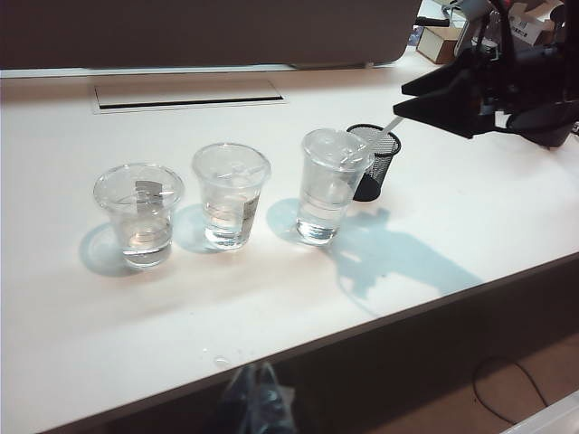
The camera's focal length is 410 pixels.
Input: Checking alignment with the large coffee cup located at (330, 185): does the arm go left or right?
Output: From what I can see, right.
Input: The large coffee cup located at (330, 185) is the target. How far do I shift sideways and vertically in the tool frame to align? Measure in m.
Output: It's 0.048 meters right and 0.140 meters down in the gripper's frame.
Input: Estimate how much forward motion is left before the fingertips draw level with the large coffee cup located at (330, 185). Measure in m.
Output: Looks like 0.417 meters.
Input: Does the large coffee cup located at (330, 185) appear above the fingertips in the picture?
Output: Yes.
